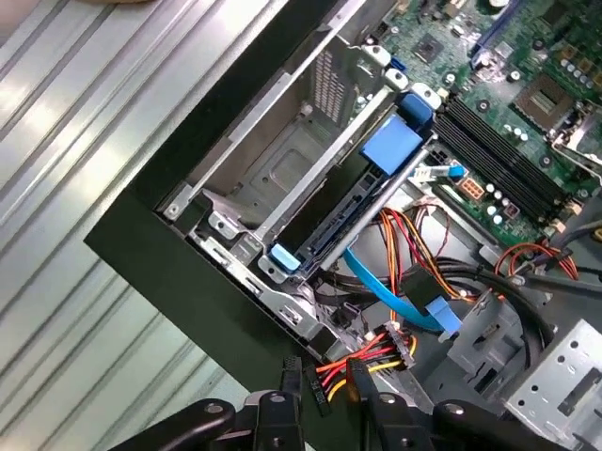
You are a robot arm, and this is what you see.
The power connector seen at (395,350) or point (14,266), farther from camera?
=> Point (14,266).
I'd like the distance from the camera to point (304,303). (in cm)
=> 21.1 centimeters.
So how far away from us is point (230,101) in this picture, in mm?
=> 182 millimeters.
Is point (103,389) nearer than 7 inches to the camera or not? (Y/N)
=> N.
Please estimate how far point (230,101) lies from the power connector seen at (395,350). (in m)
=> 0.148 meters.
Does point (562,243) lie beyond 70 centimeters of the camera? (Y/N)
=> N.
